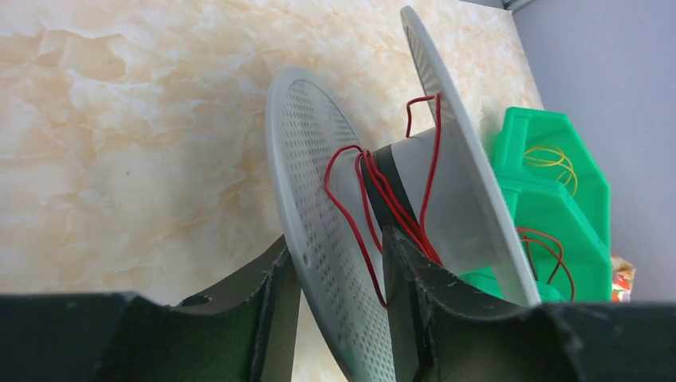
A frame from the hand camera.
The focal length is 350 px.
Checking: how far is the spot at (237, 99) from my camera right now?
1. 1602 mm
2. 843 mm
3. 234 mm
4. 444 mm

3

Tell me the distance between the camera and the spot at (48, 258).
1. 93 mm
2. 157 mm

2

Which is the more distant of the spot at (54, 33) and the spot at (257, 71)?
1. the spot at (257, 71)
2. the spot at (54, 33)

1

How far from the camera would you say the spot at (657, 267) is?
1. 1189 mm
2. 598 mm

2

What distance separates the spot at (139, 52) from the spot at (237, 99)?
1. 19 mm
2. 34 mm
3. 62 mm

3

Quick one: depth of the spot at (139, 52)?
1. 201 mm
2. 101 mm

1

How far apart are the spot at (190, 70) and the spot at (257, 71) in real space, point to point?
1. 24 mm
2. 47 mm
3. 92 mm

2

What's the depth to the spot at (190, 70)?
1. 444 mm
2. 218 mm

2

